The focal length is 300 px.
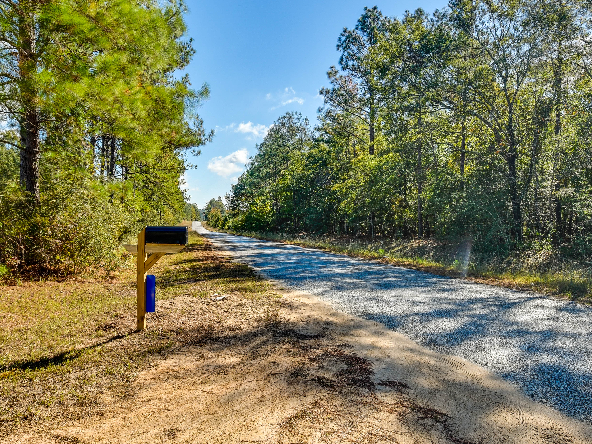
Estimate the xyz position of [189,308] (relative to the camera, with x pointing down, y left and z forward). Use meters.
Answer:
(1.39, 1.72, 4.92)

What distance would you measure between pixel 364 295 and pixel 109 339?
4.29 m

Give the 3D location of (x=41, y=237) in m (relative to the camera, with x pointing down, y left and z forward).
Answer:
(0.34, 5.49, 6.69)

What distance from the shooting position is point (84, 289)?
663 cm

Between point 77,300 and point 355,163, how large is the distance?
20811 millimetres

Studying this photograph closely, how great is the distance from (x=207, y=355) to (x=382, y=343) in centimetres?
201

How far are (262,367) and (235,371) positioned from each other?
0.25m

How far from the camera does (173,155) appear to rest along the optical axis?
43.8 ft

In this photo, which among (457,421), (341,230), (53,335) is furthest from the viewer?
(341,230)

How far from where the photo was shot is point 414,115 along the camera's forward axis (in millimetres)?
13425

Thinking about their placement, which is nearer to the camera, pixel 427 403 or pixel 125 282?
pixel 427 403

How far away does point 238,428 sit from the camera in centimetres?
204

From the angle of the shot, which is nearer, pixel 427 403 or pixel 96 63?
pixel 427 403

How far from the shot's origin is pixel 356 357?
3168 millimetres

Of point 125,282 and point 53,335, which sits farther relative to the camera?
point 125,282

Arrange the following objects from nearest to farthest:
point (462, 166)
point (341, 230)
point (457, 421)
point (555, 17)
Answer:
1. point (457, 421)
2. point (555, 17)
3. point (462, 166)
4. point (341, 230)

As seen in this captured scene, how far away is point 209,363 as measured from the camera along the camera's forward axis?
9.98 ft

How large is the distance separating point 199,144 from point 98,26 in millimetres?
7782

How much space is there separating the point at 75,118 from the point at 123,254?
4661mm

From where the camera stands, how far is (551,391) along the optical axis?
252 cm

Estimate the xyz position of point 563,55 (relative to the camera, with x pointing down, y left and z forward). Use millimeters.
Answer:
(-6341, -10170, 11234)

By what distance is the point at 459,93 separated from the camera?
1253 centimetres

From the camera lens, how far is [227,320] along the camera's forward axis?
436cm
